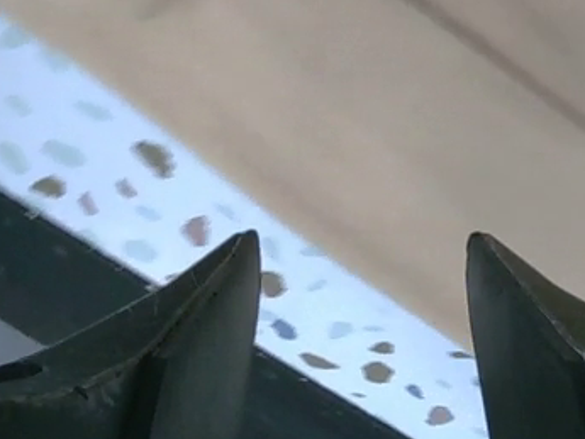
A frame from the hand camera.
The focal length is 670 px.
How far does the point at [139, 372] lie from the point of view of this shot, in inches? ~3.0 inches
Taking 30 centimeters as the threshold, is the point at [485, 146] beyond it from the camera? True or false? false
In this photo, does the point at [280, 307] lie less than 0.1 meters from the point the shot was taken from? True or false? false
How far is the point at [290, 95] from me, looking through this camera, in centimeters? ~23.0 centimeters
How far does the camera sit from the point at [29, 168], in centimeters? ~31.3 centimeters
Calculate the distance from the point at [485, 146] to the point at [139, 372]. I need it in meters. ~0.165 meters
